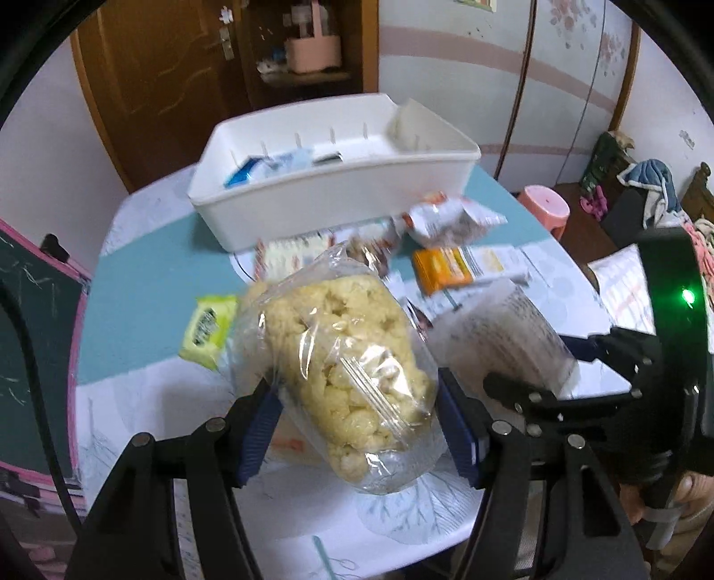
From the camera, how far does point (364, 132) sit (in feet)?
1.372

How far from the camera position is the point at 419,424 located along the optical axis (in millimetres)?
92

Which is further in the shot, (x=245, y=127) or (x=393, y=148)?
(x=393, y=148)

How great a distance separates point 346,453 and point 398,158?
24.3 centimetres

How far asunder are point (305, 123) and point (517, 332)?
430 mm

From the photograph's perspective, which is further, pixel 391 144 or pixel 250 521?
pixel 391 144

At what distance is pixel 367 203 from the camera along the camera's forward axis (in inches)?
10.93

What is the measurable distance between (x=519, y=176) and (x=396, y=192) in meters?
1.547

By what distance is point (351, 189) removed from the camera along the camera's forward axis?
25.7 centimetres

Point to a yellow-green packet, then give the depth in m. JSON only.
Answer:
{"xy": [208, 326], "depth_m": 0.222}

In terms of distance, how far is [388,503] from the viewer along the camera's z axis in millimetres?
157

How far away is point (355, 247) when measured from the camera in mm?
241

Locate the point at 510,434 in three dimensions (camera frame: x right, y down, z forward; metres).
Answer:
(0.047, 0.040, 0.067)

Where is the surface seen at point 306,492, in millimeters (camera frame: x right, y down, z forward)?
(-35, 138, 163)

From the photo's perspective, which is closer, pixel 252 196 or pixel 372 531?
pixel 372 531

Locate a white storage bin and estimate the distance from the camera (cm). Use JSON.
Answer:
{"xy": [339, 179], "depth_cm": 24.1}

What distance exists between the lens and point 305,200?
25.2 cm

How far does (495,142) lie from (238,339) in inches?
56.29

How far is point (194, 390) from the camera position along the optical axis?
20.5cm
